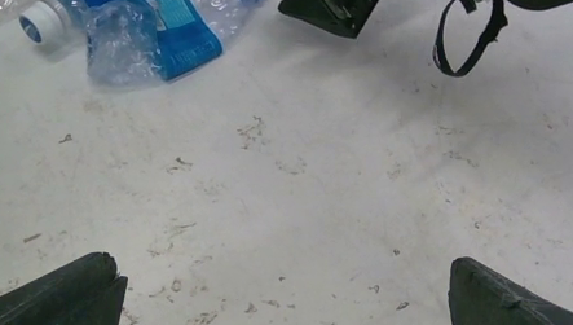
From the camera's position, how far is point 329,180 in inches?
18.43

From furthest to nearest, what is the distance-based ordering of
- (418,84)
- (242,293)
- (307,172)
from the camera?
(418,84) → (307,172) → (242,293)

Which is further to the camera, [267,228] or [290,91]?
[290,91]

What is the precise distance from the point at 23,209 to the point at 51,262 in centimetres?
5.1

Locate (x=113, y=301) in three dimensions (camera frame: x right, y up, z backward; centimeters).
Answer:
(-4.4, -3.5, -14.2)

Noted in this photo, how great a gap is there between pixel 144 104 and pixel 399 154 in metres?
0.227

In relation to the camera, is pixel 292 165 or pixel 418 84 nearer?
pixel 292 165

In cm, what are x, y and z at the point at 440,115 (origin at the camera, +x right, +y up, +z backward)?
(14.5, 4.3, -52.7)

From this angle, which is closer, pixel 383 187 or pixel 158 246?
pixel 158 246

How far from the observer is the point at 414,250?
438 millimetres

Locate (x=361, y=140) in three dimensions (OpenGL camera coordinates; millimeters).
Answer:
(67, 19, -498)

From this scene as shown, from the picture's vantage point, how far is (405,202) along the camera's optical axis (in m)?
0.464

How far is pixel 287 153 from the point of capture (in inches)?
18.90

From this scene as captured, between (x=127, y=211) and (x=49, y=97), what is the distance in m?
0.134

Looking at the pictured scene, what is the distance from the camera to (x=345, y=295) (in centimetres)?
40.9

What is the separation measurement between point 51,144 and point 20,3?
174mm

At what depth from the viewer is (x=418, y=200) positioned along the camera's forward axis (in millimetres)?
467

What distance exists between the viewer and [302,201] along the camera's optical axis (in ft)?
1.487

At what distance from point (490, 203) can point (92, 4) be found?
1.263 ft

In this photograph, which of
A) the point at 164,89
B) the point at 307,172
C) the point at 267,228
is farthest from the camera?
the point at 164,89

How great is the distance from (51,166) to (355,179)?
245 millimetres

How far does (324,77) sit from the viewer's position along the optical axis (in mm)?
538

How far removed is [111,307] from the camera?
140 mm
